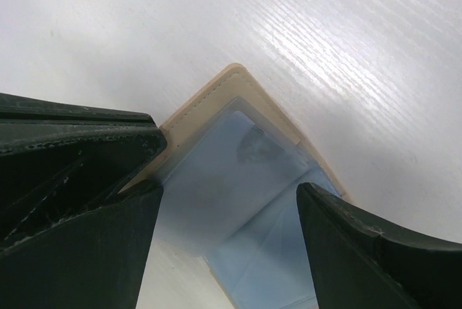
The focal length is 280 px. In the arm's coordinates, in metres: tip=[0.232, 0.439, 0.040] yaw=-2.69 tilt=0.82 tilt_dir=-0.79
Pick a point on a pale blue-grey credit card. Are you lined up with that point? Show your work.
Pale blue-grey credit card: at (215, 188)
Going straight down, the gripper lands at: (230, 186)
Offset right in the image ≈ -0.008 m
Offset up in the image ≈ -0.001 m
Image right, in the arm's axes = (cos(yaw), sin(yaw)) = (cos(-2.69), sin(-2.69)) = (-0.900, -0.436)
Image up, in the arm's axes = (-sin(yaw), cos(yaw)) = (0.436, -0.900)
Move = offset right × image right + offset up × image up = -0.008 × (-0.900, -0.436) + (-0.001) × (0.436, -0.900) = (0.007, 0.004) m
Target = tip + move = (0.232, 0.439) + (0.007, 0.004) = (0.239, 0.443) m
Distance to move = √(0.007² + 0.004²) = 0.008 m
Lined up (within 0.02 m)? 0.008 < 0.02, so yes
